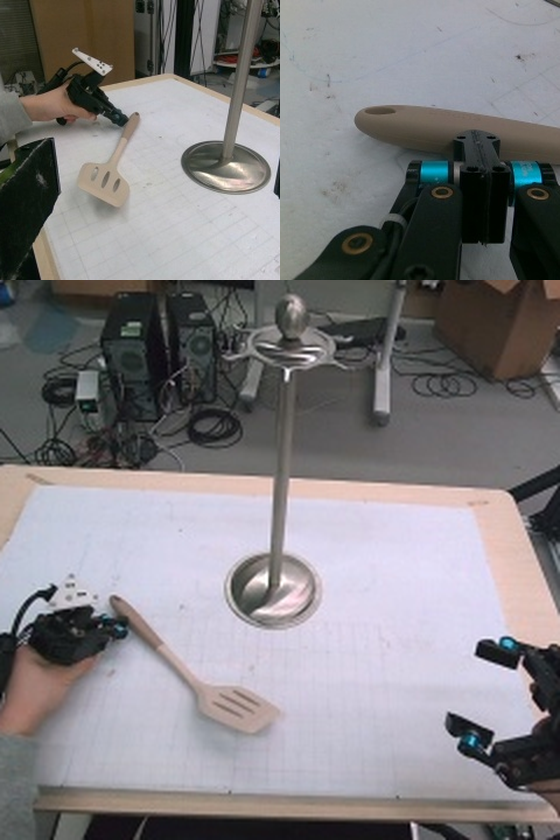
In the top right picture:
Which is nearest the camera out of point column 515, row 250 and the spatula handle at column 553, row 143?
Point column 515, row 250
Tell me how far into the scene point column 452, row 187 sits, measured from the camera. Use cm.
Around 7.0cm
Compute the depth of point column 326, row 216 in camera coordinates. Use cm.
Around 11.0cm
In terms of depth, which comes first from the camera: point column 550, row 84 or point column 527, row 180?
Point column 527, row 180
